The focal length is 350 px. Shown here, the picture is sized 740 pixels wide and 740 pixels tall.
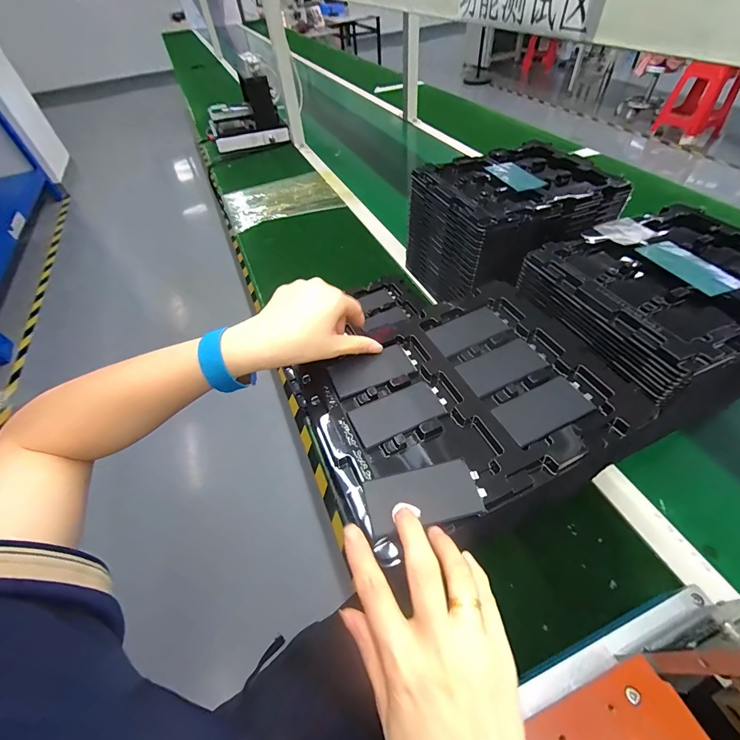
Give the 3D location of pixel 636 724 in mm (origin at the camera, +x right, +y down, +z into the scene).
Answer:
(173, 230, 228)

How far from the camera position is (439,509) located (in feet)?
0.867

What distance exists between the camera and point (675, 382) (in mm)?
323

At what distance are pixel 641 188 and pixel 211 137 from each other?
1.283 m

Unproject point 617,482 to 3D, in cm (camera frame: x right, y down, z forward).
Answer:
(30.3, 13.8, 42.9)

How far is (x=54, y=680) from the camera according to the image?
7.22 inches

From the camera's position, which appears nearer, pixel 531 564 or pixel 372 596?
pixel 372 596

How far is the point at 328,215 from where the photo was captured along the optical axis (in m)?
0.907

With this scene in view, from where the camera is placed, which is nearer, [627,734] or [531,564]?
[627,734]

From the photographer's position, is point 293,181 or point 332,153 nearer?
point 293,181

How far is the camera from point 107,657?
197 millimetres

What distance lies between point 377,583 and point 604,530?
0.325 meters

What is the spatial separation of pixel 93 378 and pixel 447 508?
31.1cm

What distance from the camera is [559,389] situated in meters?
0.331

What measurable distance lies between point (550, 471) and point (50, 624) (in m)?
0.346

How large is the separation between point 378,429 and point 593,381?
207mm

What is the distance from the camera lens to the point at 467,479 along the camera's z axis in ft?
0.912

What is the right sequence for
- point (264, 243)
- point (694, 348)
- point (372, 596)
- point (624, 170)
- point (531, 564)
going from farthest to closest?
1. point (624, 170)
2. point (264, 243)
3. point (531, 564)
4. point (694, 348)
5. point (372, 596)

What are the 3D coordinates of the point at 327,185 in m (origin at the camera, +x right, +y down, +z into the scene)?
(-0.119, -0.522, 1.004)

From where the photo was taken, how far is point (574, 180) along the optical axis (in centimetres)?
57.6

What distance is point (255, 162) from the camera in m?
1.147

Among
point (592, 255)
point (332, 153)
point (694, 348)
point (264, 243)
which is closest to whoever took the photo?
point (694, 348)

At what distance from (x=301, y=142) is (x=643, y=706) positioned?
4.704 feet
